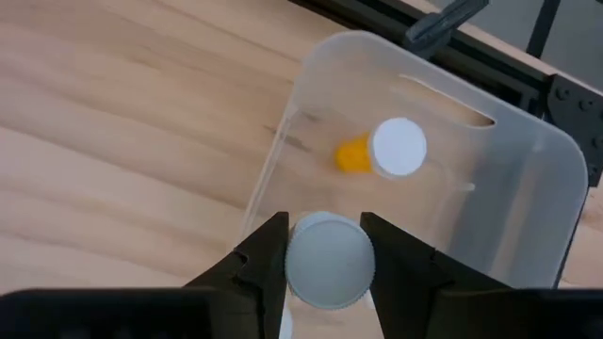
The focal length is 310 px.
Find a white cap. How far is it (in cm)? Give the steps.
Location: (330, 260)
Edges: (315, 306), (345, 218)
Span in the image = sqrt((345 - 315)^2 + (306 - 218)^2) = 93 px
Physical span ≈ 2.6 cm
Depth = focal length * physical span / span in the image = 310 * 2.6 / 93 = 8.7 cm
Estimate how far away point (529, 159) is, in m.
0.170
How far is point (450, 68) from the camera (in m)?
0.203
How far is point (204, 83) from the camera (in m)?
0.187
